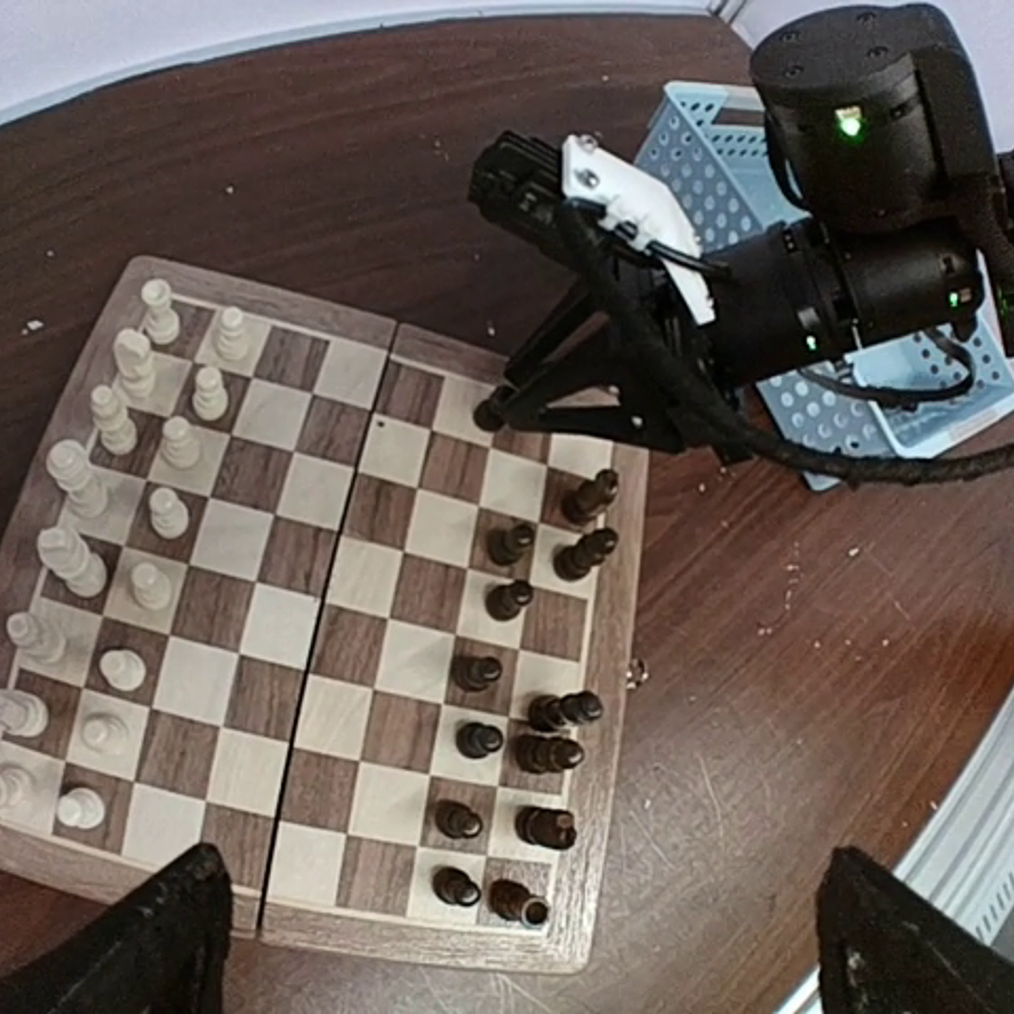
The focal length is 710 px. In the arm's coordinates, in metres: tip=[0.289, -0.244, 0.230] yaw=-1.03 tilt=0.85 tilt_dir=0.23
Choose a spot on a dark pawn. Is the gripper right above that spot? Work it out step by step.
Dark pawn: at (581, 505)
Going straight down, the gripper lands at: (366, 828)
Error right in the picture ~ 0.087 m
Error up in the picture ~ 0.145 m
Picture right, in the arm's axes = (cos(yaw), sin(yaw)) = (cos(-1.03), sin(-1.03)) = (0.515, -0.857)
Picture up, in the arm's axes = (-sin(yaw), cos(yaw)) = (0.857, 0.515)
Move = error right * picture right + error up * picture up = 0.087 * (0.515, -0.857) + 0.145 * (0.857, 0.515) = (0.169, 0.000) m
New position = tip + move = (0.289, -0.244) + (0.169, 0.000) = (0.458, -0.244) m
Distance to move = sqrt(0.169**2 + 0.000**2) = 0.169 m
Lined up (within 0.02 m)? 0.169 >= 0.02, so no
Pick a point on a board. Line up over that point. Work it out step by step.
Board: at (296, 712)
Going straight down, the gripper lands at: (366, 828)
Error right in the picture ~ -0.030 m
Error up in the picture ~ 0.045 m
Picture right, in the arm's axes = (cos(yaw), sin(yaw)) = (cos(-1.03), sin(-1.03)) = (0.515, -0.857)
Picture up, in the arm's axes = (-sin(yaw), cos(yaw)) = (0.857, 0.515)
Move = error right * picture right + error up * picture up = -0.030 * (0.515, -0.857) + 0.045 * (0.857, 0.515) = (0.023, 0.049) m
New position = tip + move = (0.289, -0.244) + (0.023, 0.049) = (0.312, -0.195) m
Distance to move = sqrt(0.023**2 + 0.049**2) = 0.054 m
Lined up before moving (within 0.02 m)? 0.054 >= 0.02, so no
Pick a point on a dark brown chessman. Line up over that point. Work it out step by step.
Dark brown chessman: at (577, 558)
Going straight down, the gripper lands at: (366, 828)
Error right in the picture ~ 0.083 m
Error up in the picture ~ 0.117 m
Picture right, in the arm's axes = (cos(yaw), sin(yaw)) = (cos(-1.03), sin(-1.03)) = (0.515, -0.857)
Picture up, in the arm's axes = (-sin(yaw), cos(yaw)) = (0.857, 0.515)
Move = error right * picture right + error up * picture up = 0.083 * (0.515, -0.857) + 0.117 * (0.857, 0.515) = (0.143, -0.011) m
New position = tip + move = (0.289, -0.244) + (0.143, -0.011) = (0.432, -0.255) m
Distance to move = sqrt(0.143**2 + (-0.011)**2) = 0.143 m
Lined up before moving (within 0.02 m)? 0.143 >= 0.02, so no
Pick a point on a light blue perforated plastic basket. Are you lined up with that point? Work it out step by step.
Light blue perforated plastic basket: at (715, 163)
Going straight down, the gripper lands at: (366, 828)
Error right in the picture ~ 0.170 m
Error up in the picture ~ 0.375 m
Picture right, in the arm's axes = (cos(yaw), sin(yaw)) = (cos(-1.03), sin(-1.03)) = (0.515, -0.857)
Picture up, in the arm's axes = (-sin(yaw), cos(yaw)) = (0.857, 0.515)
Move = error right * picture right + error up * picture up = 0.170 * (0.515, -0.857) + 0.375 * (0.857, 0.515) = (0.409, 0.047) m
New position = tip + move = (0.289, -0.244) + (0.409, 0.047) = (0.698, -0.197) m
Distance to move = sqrt(0.409**2 + 0.047**2) = 0.412 m
Lined up (within 0.02 m)? 0.412 >= 0.02, so no
